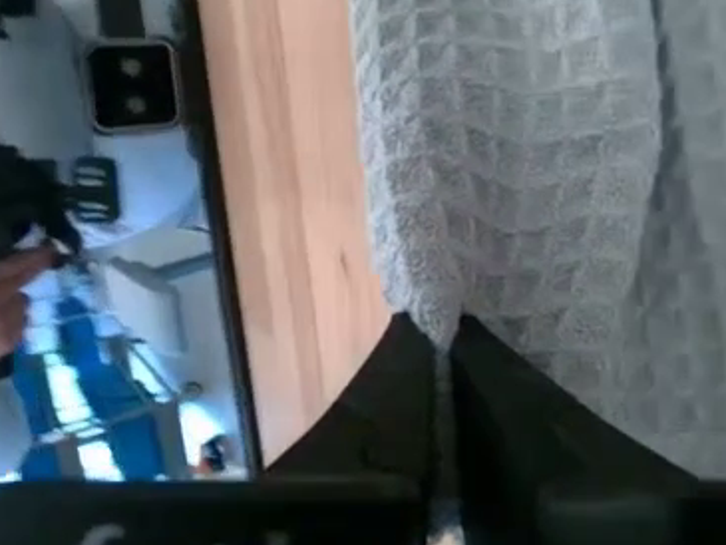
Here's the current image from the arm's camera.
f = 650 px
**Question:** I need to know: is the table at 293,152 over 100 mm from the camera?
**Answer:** yes

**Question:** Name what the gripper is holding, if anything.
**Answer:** A grey waffle-textured cloth.

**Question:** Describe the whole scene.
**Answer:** A dark gripper is closed on grey cloth with a waffle-like texture, in front of a light wooden surface. To the left, a dark-edged panel that looks like a mirror shows a blurry, bluish view of a room, with part of a hand and some dark equipment. The view appears to be turned on its side.

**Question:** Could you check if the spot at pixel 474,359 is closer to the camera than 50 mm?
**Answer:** no

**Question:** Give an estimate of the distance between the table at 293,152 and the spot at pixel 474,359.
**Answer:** 203 mm

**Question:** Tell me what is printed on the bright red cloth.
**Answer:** The cloth is grey, with no visible print.

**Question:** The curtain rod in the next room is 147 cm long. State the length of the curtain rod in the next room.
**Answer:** 147 cm

